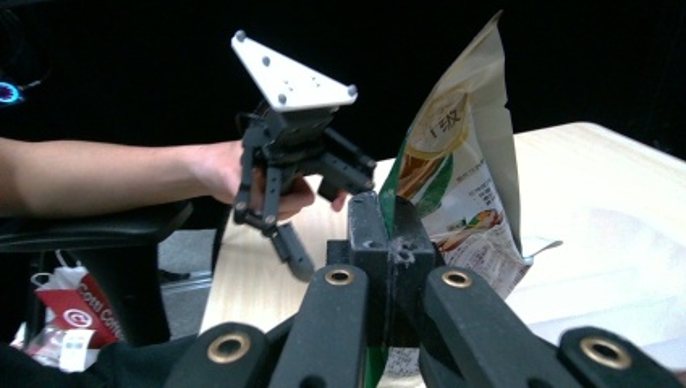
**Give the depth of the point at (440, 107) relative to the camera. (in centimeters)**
about 10.5 centimeters

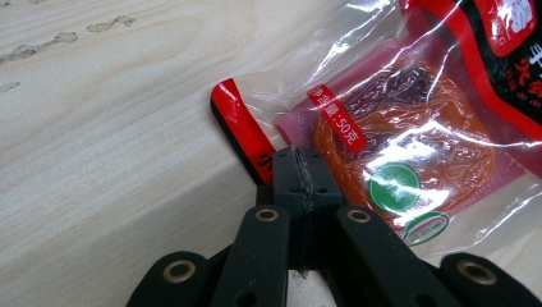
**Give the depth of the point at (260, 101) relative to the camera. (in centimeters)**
about 12.4 centimeters

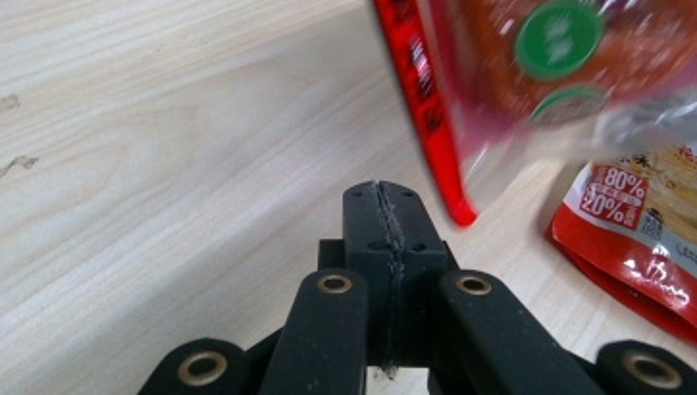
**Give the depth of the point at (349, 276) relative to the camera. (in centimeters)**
about 6.9 centimeters

